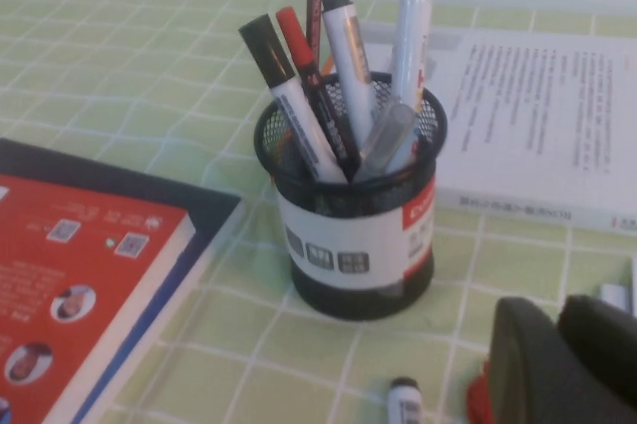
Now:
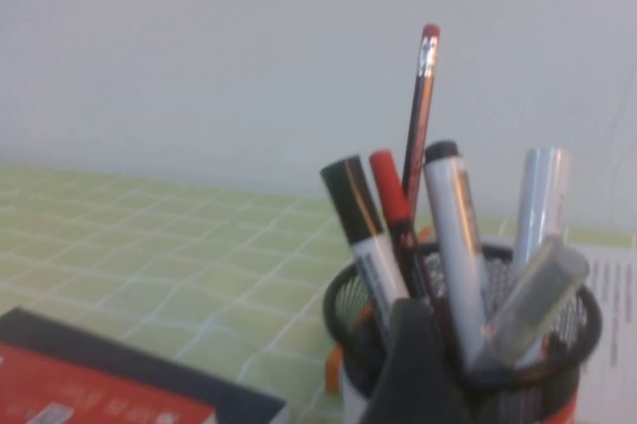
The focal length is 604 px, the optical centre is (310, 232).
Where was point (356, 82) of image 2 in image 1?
out of view
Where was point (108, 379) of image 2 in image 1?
[100, 196]
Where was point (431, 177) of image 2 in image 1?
[328, 25]
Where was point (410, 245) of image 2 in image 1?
[316, 83]
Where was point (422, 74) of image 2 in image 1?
out of view
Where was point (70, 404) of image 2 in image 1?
[76, 218]
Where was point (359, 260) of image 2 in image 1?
[278, 99]
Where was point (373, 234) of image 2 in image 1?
[286, 79]
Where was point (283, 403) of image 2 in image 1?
[239, 199]
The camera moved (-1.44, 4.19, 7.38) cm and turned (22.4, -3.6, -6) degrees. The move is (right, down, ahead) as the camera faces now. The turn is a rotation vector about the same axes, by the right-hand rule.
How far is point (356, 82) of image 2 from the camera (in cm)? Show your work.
Match in image 1: out of view, so can't triangulate
Depth ≈ 55.2 cm
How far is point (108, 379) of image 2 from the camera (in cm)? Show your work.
Match in image 1: (100, 196)
Lens distortion: small
With the camera's turn undone = (100, 196) rotated by (-22.4, 3.6, 6) degrees = (125, 417)
Disparity in y = 417 - 379 = 38 px
Pixels from centre = 417 - 232 = 185 px
Depth = (focal length · move down - pixels from centre · move ahead) / disparity = (604 · 4.19 - 185 · 7.38) / 38 = (2530.76 - 1365.3) / 38 = 1165.46 / 38 = 30.7 cm
